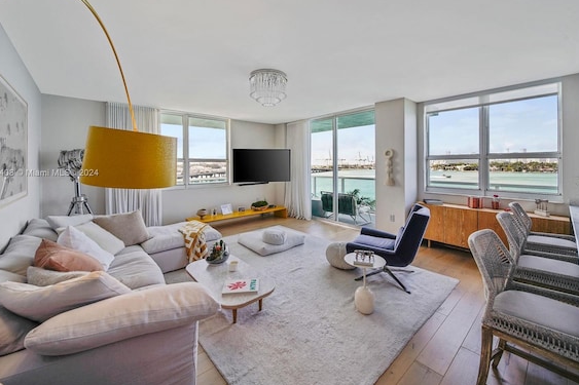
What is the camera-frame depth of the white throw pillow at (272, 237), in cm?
373.0
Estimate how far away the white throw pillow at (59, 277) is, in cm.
145.4
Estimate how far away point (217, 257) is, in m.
2.609
